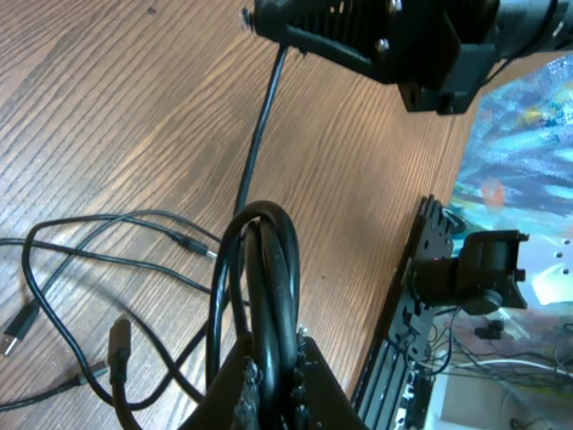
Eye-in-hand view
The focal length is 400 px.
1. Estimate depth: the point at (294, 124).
20.4 in
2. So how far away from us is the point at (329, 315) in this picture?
19.0 in
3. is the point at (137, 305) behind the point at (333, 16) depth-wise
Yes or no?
yes
